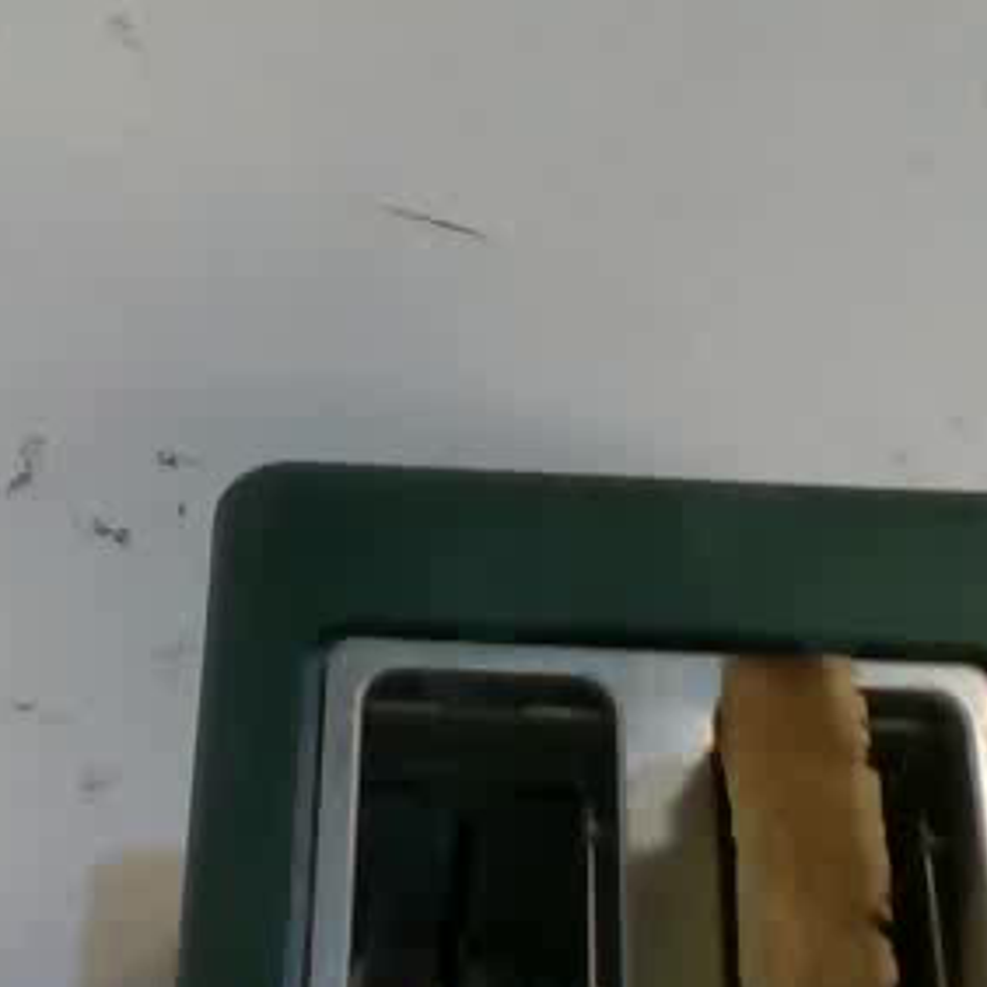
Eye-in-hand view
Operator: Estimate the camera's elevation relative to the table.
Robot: ~0.415 meters.
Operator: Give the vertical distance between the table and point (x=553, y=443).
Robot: ~0.000 meters.
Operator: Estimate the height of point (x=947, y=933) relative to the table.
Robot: ~0.150 meters.
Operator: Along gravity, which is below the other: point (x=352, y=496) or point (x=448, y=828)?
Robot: Point (x=448, y=828).
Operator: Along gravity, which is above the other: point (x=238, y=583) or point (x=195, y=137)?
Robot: Point (x=238, y=583).
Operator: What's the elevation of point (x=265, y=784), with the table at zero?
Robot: ~0.158 meters.
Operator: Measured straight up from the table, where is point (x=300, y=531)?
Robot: ~0.161 meters.
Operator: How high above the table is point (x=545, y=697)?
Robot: ~0.156 meters.
